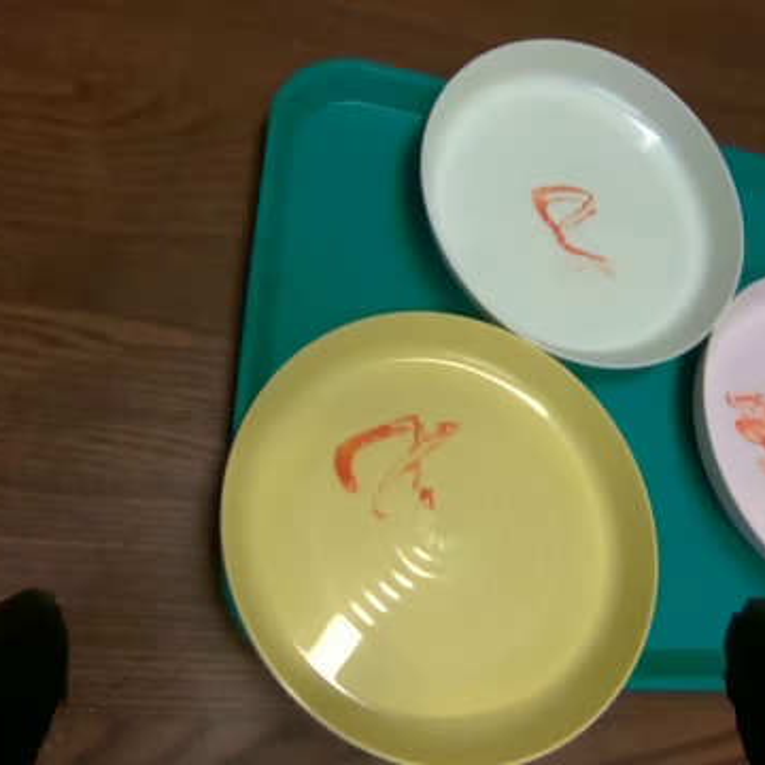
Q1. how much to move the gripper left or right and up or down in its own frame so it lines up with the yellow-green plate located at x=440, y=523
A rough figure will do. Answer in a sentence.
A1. It's 2 cm right and 11 cm down in the gripper's frame.

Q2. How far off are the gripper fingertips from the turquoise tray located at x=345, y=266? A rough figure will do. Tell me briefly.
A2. The turquoise tray located at x=345, y=266 is 26 cm away.

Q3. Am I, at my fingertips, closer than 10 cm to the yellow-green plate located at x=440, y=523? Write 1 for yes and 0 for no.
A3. 0

